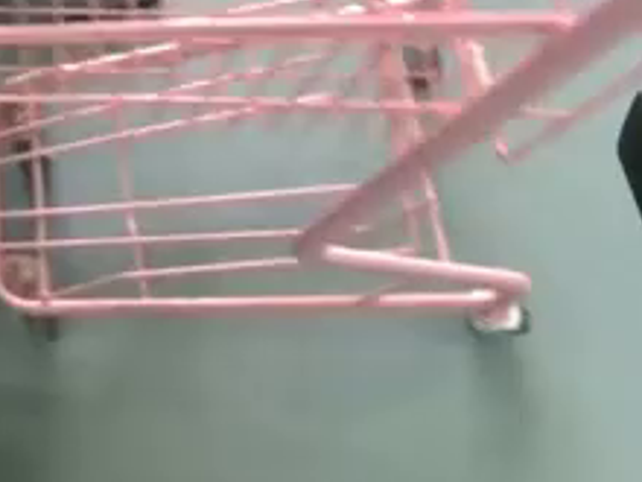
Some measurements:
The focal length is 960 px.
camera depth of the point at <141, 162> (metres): 1.188
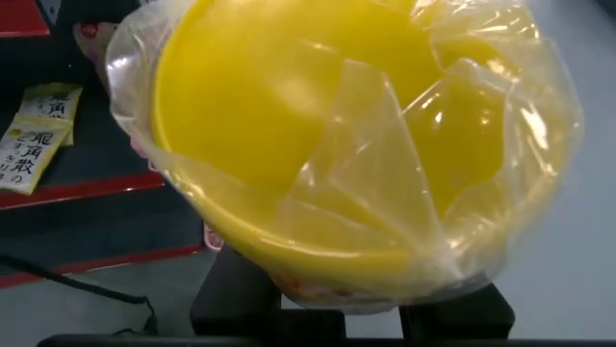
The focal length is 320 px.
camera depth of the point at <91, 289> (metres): 1.047
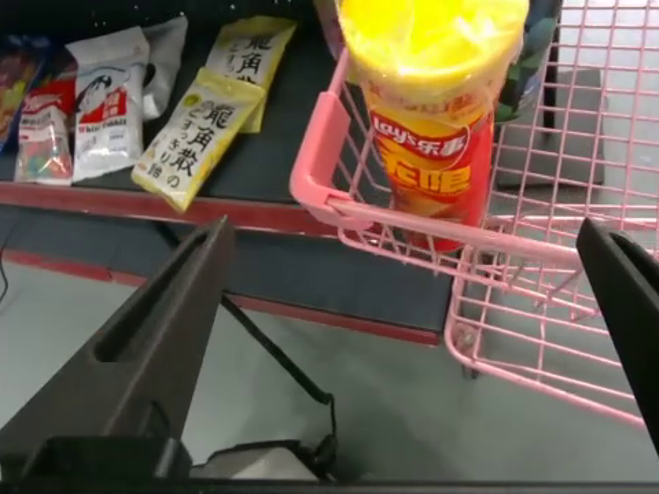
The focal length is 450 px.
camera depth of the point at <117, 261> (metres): 1.206
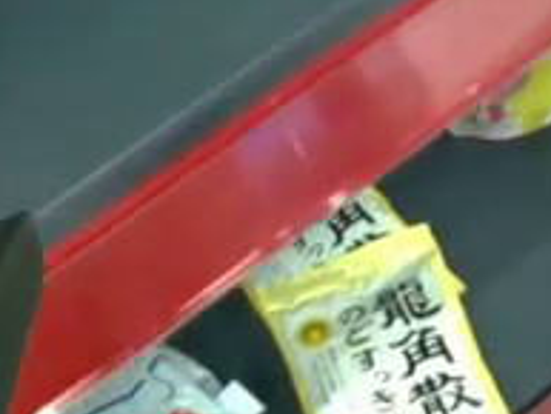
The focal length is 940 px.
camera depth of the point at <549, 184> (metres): 0.704
